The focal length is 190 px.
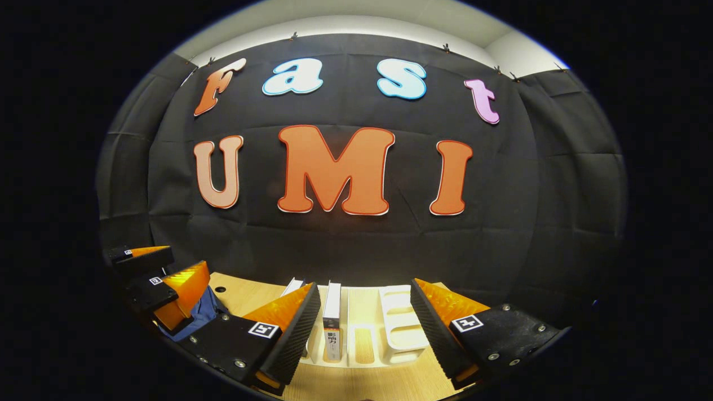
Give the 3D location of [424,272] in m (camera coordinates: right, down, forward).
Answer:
(0.271, 0.324, 0.637)

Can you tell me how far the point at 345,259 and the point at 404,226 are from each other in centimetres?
24.7

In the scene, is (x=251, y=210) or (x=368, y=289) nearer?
(x=368, y=289)

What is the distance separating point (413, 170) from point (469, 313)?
20.76 inches

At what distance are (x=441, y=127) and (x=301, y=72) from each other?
0.57 m

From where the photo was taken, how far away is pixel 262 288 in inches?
23.91

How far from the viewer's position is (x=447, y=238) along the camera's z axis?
606 mm

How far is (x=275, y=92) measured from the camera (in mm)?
492

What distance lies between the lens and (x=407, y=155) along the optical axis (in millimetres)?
544

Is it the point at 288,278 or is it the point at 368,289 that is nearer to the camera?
the point at 368,289

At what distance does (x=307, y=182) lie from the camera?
535 mm

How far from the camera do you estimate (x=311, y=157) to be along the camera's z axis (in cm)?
51.8

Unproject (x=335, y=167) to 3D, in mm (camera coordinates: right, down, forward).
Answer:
(-64, -110, 527)

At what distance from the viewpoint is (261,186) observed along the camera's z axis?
0.54 metres

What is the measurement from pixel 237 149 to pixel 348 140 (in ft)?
1.26

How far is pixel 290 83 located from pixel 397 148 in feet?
1.56

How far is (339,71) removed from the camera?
0.50m

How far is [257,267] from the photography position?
611 mm

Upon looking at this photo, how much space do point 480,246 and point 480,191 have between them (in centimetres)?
26.9

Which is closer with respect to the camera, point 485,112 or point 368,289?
point 368,289

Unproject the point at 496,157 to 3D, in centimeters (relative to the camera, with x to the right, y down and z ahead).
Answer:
(58.6, -20.9, 57.2)
